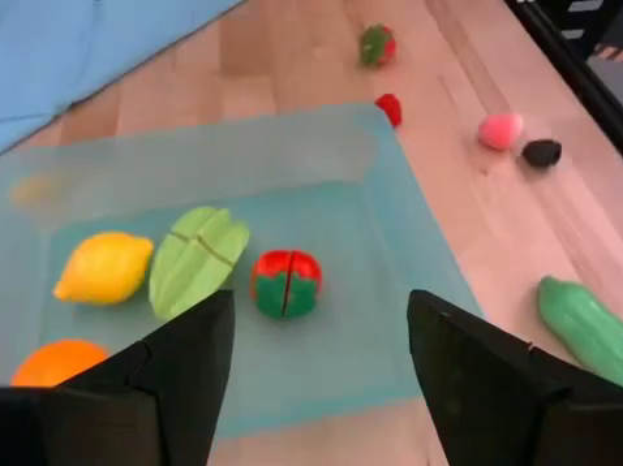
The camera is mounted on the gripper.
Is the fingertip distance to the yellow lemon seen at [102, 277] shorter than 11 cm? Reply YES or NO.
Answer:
NO
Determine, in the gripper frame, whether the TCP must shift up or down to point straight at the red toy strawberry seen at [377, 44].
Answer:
up
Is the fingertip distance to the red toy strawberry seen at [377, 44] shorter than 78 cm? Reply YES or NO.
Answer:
YES
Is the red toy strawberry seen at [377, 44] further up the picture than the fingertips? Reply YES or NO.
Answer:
YES
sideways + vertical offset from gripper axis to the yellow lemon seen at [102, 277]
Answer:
11.8 cm to the left, 5.1 cm down
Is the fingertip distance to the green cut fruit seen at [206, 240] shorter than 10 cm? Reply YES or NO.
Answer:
NO
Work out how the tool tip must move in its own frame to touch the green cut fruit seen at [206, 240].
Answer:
5.7 cm to the left, 3.3 cm down, 14.3 cm forward
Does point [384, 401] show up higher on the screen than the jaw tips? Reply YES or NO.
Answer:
NO
